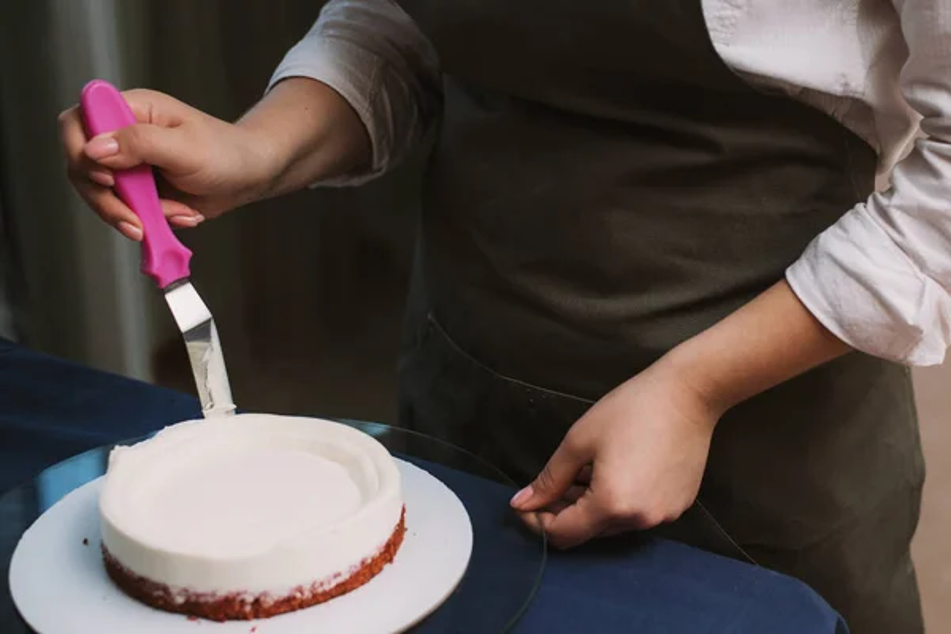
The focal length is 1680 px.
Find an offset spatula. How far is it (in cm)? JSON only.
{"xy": [162, 254], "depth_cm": 99.6}
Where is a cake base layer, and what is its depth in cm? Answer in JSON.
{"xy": [243, 601], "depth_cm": 87.8}
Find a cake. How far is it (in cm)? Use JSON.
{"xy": [251, 515], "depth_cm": 90.2}
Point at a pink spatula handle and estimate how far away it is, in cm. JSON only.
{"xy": [137, 187], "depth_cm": 101.1}
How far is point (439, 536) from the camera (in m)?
0.938
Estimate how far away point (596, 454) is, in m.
0.950
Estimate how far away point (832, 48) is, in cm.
98.3
